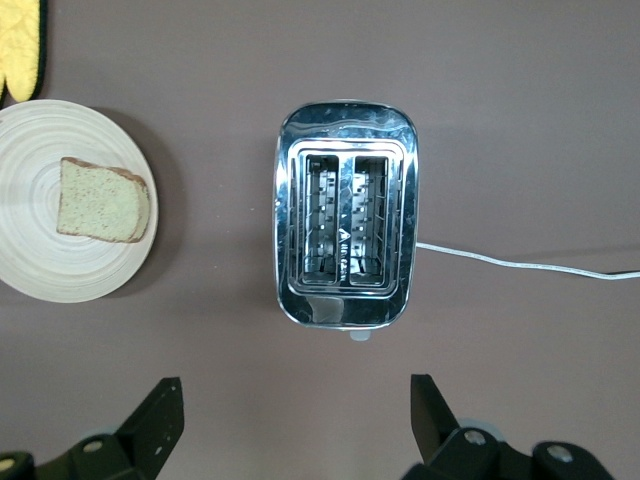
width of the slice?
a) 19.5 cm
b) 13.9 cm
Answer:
b
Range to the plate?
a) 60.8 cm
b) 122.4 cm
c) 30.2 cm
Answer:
a
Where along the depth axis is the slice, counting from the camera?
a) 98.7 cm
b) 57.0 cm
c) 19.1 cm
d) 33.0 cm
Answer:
b
